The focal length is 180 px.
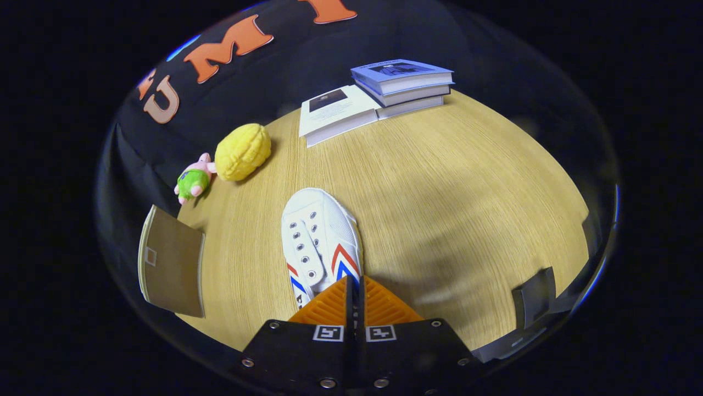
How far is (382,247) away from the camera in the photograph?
0.640 ft

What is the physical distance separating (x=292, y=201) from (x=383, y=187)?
0.121m

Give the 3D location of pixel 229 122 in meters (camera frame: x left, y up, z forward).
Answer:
(0.551, 0.410, 0.558)

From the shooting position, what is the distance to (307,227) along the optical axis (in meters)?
0.187

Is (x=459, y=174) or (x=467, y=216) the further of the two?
(x=459, y=174)

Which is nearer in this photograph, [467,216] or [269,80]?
[467,216]

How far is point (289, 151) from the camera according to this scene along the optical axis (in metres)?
0.377

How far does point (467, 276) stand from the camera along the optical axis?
144 mm

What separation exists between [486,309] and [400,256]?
0.123 metres

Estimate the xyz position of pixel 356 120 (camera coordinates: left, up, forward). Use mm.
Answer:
(0, 197, 329)

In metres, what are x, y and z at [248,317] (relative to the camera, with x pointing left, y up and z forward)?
(0.164, -0.194, 0.183)

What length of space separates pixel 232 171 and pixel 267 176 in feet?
0.284

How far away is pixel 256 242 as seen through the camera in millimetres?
257

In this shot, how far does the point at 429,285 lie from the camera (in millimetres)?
154

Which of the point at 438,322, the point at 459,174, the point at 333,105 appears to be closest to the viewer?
the point at 438,322

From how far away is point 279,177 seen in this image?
0.332 metres

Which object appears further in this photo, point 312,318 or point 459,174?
point 459,174

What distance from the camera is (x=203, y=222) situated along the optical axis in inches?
14.26

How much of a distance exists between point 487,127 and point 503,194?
0.172 m

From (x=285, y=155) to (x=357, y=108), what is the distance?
0.652 ft

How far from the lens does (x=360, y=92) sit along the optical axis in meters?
0.387

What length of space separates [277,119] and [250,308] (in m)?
0.674

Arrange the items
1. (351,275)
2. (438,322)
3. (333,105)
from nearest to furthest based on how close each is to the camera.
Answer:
(438,322) < (351,275) < (333,105)
